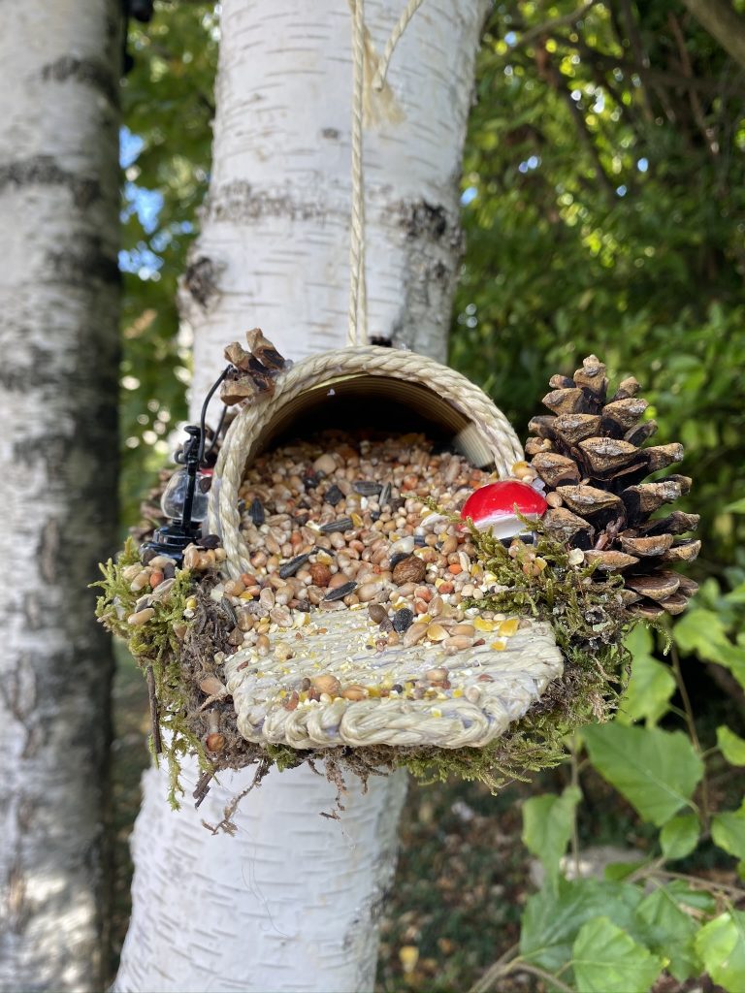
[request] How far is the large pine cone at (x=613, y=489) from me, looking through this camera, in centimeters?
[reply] 29 cm.
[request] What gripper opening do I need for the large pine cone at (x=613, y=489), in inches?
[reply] 2 in.
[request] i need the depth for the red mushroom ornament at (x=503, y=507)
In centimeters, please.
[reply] 29 cm.
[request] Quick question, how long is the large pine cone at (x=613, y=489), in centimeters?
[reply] 8 cm.
